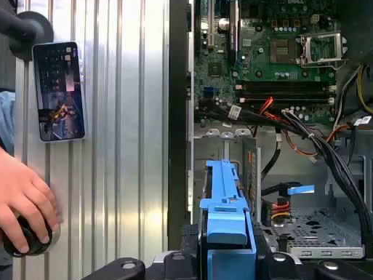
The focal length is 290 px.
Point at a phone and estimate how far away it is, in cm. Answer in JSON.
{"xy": [60, 91], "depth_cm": 47.5}
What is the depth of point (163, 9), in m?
0.490
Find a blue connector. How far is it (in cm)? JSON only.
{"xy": [302, 190], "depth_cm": 30.5}
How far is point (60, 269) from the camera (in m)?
0.478
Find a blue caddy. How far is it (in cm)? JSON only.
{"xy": [225, 222], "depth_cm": 12.4}
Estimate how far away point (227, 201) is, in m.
0.151
